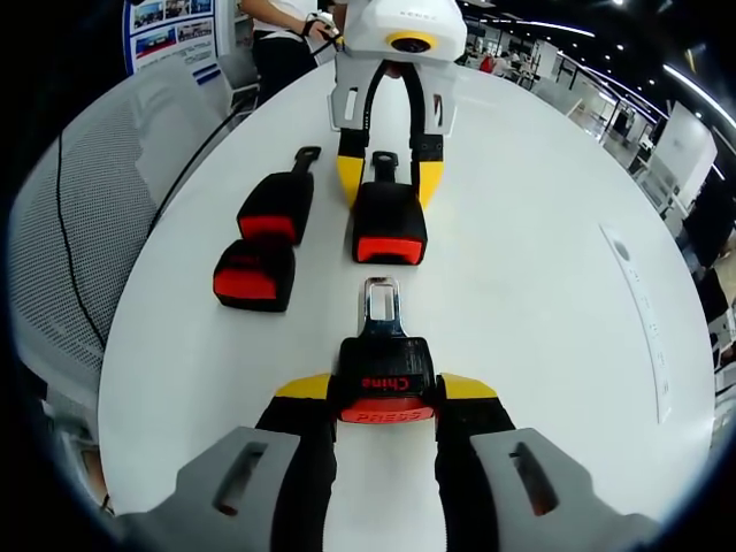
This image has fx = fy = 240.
How far off is the surface at [244, 281] from the surface at [345, 469]?
(a) 44 cm (b) 23 cm (c) 12 cm (d) 7 cm

(c) 12 cm

How far off is the surface at [186, 298] from the surface at [297, 230]?
(a) 3 cm (b) 11 cm (c) 6 cm

(b) 11 cm

How far off is the surface at [298, 232] from the surface at [286, 179]?
(a) 5 cm (b) 10 cm

(a) 5 cm

Which one is deeper in the image, the surface at [297, 230] or the surface at [244, 281]?
(a) the surface at [244, 281] (b) the surface at [297, 230]

(b) the surface at [297, 230]

Please verify whether the lens is less than 10 cm from the surface at [298, 232].
(a) No (b) Yes

(a) No

I need to know if the surface at [186, 298] is closer than 7 cm to the camera.
(a) Yes (b) No

(b) No

